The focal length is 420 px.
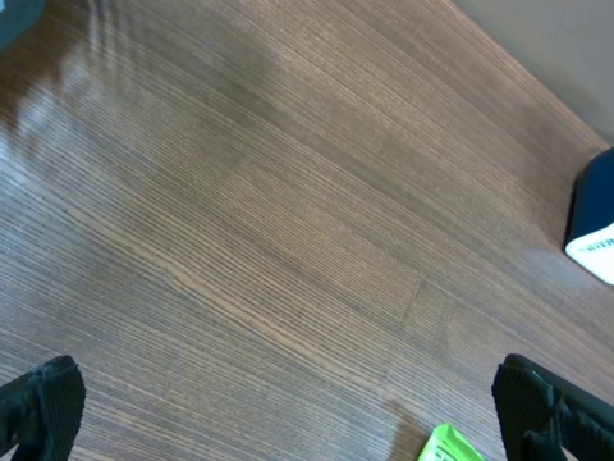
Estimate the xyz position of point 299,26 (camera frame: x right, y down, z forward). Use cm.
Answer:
(-0.6, -16.4, 33.2)

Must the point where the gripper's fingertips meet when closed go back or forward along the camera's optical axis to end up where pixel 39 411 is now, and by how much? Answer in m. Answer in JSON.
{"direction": "back", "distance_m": 0.018}

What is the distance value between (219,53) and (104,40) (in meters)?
0.076

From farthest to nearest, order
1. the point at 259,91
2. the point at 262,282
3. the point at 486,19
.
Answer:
the point at 486,19
the point at 259,91
the point at 262,282

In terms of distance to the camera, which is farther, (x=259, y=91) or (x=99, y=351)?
(x=259, y=91)

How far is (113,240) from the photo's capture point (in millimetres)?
233

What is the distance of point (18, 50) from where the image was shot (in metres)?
0.236

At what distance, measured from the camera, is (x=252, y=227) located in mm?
273

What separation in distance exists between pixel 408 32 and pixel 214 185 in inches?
9.67

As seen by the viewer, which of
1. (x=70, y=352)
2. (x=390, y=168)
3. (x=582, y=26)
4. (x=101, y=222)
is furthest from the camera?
(x=582, y=26)

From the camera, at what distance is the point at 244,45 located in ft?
1.000

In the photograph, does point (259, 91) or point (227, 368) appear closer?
point (227, 368)

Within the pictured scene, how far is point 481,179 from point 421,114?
81 mm

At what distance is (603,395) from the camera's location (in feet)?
1.245

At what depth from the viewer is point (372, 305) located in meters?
0.298

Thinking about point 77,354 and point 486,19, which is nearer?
point 77,354

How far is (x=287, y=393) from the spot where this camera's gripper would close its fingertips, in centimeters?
17.5

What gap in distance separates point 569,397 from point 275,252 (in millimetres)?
213

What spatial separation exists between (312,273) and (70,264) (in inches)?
5.79

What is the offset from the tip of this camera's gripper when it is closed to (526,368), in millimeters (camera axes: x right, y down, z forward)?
(50, -6, -9)

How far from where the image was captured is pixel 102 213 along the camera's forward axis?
0.769 ft

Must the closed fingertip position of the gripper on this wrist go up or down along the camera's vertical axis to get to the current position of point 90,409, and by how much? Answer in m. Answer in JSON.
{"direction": "down", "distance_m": 0.059}

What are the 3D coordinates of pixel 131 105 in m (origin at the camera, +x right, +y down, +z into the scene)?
(-0.111, -0.079, 0.257)

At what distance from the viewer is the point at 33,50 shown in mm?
239

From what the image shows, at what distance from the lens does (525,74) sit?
445 mm

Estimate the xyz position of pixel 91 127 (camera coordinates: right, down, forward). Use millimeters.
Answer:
(-129, -62, 243)

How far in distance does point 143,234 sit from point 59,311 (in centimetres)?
6.0
